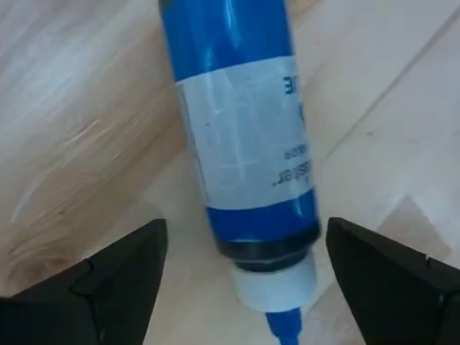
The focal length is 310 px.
<question>Per the end effector's camera, does it need to go up or down to point at the blue bottle at column 230, row 43?</question>
<answer>Move up in the image.</answer>
<question>Need the left-right offset of the blue bottle at column 230, row 43 wrt the fingertips.</question>
<answer>Maybe 8 millimeters left.</answer>
<question>Straight-line distance, gripper fingertips to the white cap at column 276, row 291?</question>
<answer>Estimated at 23 millimeters.</answer>
